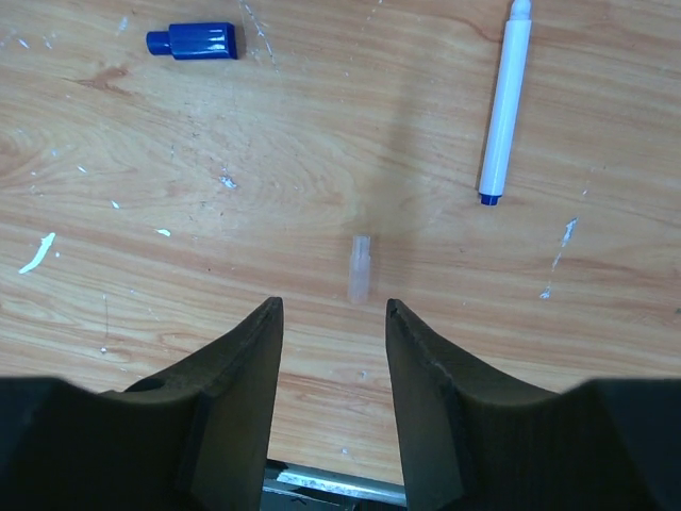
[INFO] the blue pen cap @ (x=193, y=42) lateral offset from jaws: 49mm left
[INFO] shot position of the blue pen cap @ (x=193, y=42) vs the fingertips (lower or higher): higher
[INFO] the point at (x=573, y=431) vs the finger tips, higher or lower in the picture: lower
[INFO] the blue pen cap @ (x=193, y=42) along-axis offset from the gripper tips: 83mm
